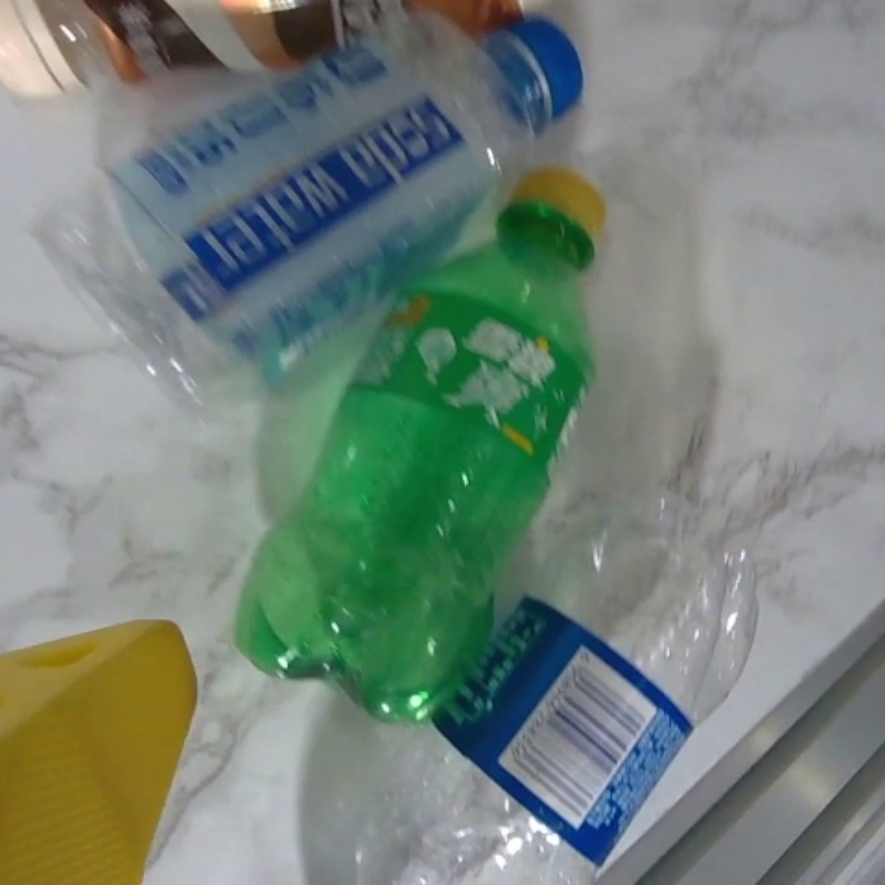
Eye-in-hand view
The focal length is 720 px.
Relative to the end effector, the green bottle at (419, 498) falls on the left.
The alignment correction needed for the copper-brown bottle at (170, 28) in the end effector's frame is 11 centimetres to the left and 7 centimetres up.
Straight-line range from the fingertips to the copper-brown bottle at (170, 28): 20 centimetres.
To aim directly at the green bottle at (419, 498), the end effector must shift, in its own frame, down.
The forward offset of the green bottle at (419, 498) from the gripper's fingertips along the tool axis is 7 centimetres.
